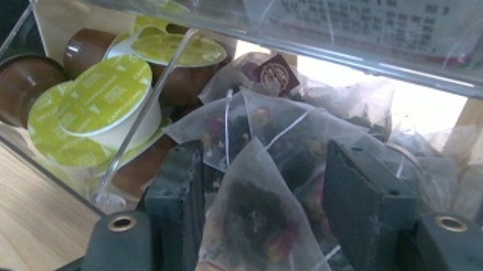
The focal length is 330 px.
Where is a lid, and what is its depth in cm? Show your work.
Location: (108, 92)
Edges: (63, 125), (147, 64)
Size in pixels = √((147 − 63)² + (125 − 64)²) = 104 px
Real size ≈ 5.1 cm
Depth = focal length × real size / size in pixels = 330 × 5.1 / 104 = 16.2 cm
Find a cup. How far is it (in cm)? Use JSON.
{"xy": [28, 75], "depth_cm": 20.5}
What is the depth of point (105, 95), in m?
0.165
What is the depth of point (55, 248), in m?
0.216
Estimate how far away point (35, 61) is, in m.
0.211
